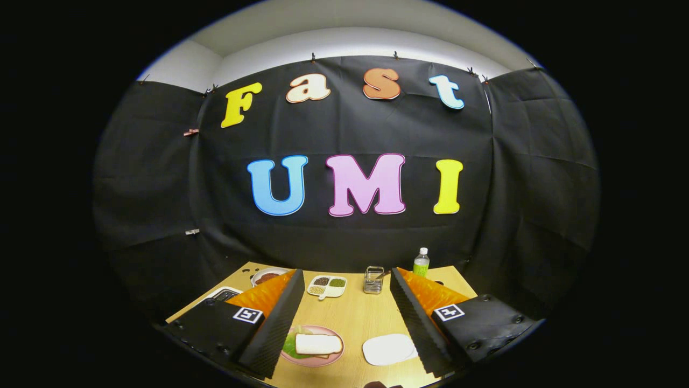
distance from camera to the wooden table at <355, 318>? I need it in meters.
0.49 meters
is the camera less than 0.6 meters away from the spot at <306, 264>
no
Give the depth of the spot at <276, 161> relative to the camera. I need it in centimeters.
81 centimeters
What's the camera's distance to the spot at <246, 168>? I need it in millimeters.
819 millimeters
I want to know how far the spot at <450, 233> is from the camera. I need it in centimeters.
85 centimeters
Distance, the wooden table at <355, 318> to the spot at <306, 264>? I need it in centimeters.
49 centimeters
